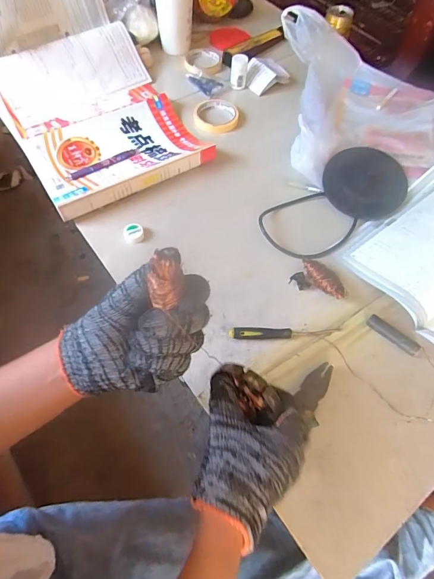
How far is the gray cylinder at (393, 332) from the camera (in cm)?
51.1
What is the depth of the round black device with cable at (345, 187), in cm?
61.8
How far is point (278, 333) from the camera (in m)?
0.507
